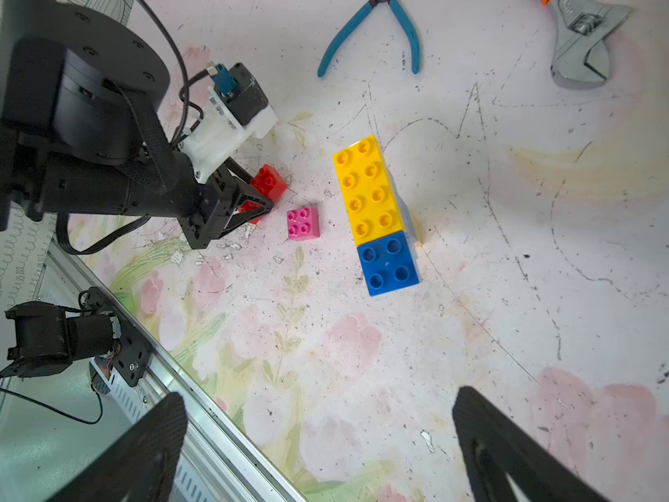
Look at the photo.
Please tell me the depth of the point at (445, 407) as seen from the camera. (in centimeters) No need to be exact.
about 27 centimeters
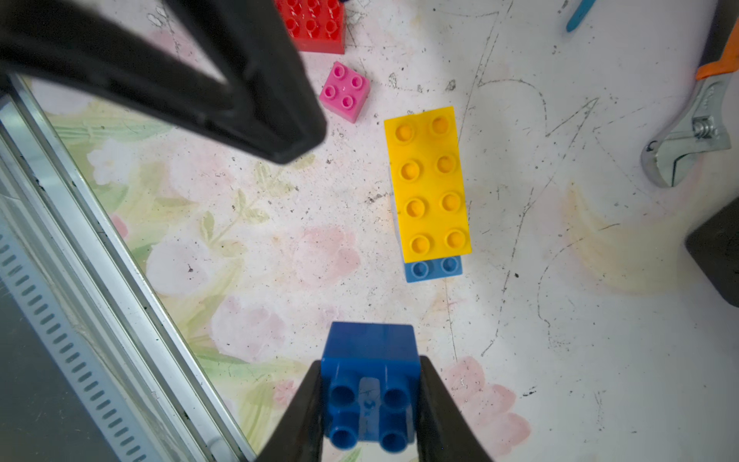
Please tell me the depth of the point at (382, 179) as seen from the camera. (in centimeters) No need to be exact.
about 24 centimeters
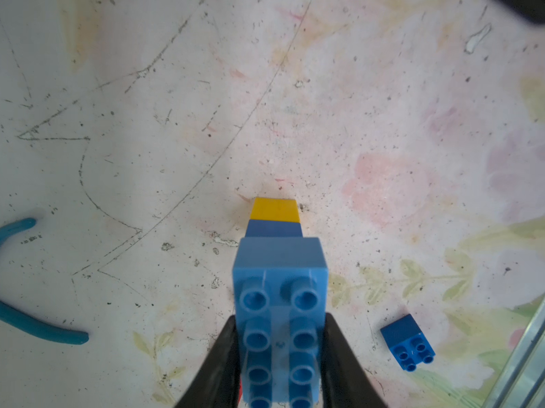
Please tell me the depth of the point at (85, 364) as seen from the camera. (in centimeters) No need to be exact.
about 24 centimeters
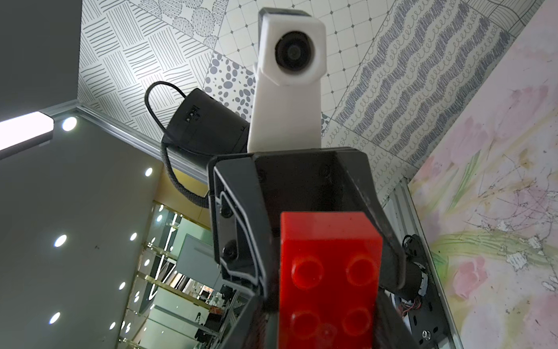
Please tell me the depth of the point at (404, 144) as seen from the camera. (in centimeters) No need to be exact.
about 67 centimeters
